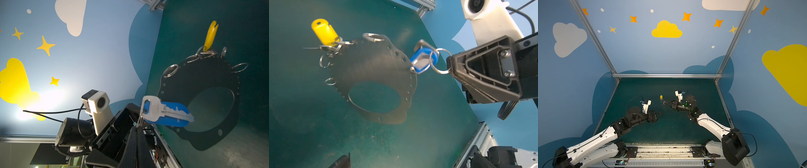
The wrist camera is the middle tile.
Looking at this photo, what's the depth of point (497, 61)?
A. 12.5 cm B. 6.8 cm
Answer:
A. 12.5 cm
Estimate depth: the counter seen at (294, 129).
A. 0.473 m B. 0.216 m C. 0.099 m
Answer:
B. 0.216 m
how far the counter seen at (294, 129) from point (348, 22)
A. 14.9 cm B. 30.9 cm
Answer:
B. 30.9 cm
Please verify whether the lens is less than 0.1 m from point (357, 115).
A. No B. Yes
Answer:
A. No
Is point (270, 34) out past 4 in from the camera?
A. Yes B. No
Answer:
A. Yes
